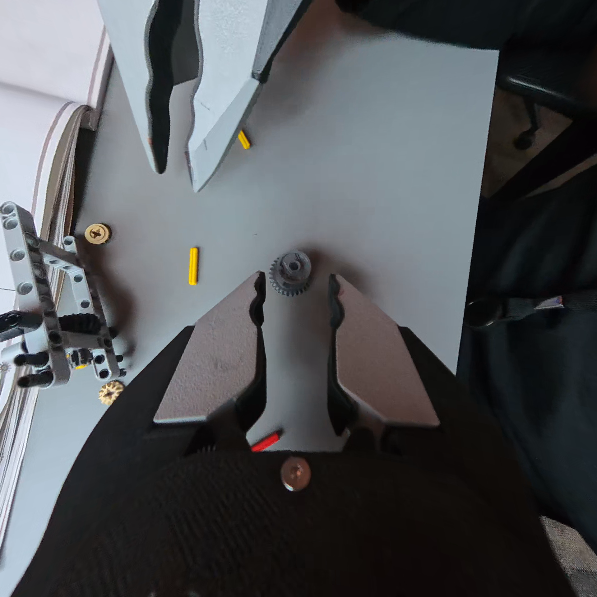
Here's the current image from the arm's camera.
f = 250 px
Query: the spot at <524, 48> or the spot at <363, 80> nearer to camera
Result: The spot at <363, 80>
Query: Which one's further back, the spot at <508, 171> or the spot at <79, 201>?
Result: The spot at <508, 171>
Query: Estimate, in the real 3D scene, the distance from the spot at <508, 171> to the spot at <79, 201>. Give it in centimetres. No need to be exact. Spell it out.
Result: One hundred forty-three centimetres
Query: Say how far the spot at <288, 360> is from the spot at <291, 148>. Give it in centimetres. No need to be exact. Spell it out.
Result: Fifteen centimetres
